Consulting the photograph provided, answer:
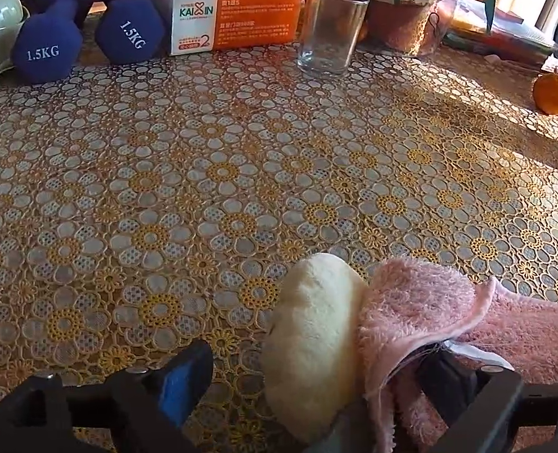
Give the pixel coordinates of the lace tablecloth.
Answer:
(207, 187)

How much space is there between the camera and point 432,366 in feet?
0.377

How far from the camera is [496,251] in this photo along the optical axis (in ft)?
0.811

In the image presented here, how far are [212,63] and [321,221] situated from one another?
0.684 ft

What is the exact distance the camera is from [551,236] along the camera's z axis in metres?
0.267

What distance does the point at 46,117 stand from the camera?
11.27 inches

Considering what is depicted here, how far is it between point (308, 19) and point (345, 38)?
3.7 cm

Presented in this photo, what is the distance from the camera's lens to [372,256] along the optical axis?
23.2 centimetres

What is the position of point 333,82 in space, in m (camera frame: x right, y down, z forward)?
(0.048, -0.132, 0.367)

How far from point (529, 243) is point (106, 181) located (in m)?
0.285

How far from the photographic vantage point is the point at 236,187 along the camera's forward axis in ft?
0.841

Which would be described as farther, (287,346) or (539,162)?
(539,162)

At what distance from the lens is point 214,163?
0.269 meters

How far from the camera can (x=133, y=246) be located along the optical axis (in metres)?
0.216

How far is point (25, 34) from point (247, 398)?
332 mm

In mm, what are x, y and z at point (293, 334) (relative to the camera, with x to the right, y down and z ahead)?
(4, 32, 122)

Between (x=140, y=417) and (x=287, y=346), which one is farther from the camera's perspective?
(x=287, y=346)

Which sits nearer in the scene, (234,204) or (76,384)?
(76,384)
